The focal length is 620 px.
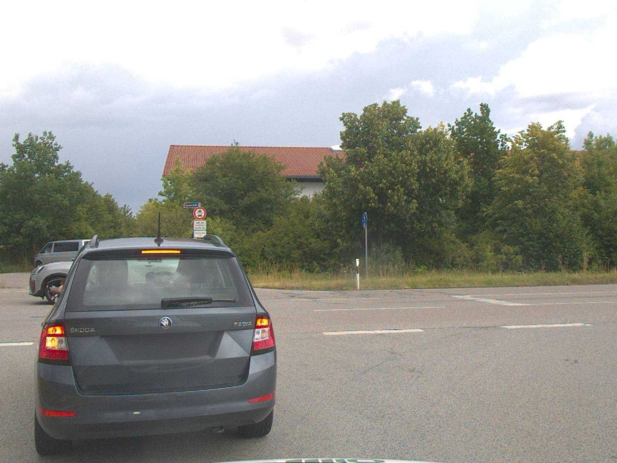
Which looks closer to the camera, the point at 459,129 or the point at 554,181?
the point at 554,181

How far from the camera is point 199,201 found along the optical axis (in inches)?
1400

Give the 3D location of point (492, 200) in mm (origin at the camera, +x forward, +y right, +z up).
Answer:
(37642, 11082, 1803)

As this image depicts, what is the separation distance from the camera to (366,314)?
12.5m

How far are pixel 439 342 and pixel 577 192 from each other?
97.9 ft

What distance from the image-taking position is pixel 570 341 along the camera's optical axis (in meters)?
8.76

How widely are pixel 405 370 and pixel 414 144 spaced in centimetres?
2427

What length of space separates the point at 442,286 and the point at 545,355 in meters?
14.0

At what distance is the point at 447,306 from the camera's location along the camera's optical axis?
1401 cm

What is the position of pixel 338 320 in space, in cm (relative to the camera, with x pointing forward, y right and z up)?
(1151, 55, -156)

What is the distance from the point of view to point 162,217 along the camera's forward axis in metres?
34.7

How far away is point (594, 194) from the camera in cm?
3721

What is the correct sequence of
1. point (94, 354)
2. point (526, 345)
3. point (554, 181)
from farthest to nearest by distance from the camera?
point (554, 181) → point (526, 345) → point (94, 354)

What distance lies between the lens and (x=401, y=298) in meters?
16.8

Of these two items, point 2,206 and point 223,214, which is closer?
point 223,214

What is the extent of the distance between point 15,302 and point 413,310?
11.5 metres

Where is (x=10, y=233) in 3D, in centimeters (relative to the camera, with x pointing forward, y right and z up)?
(4202, -2017, -14)

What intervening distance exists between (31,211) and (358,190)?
2512 cm

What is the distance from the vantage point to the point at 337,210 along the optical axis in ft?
96.7

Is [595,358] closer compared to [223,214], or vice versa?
[595,358]

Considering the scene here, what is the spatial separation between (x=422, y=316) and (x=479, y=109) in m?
30.5

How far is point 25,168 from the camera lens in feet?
133

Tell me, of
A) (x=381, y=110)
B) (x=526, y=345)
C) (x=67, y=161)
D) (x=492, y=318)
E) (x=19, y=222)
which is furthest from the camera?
(x=67, y=161)
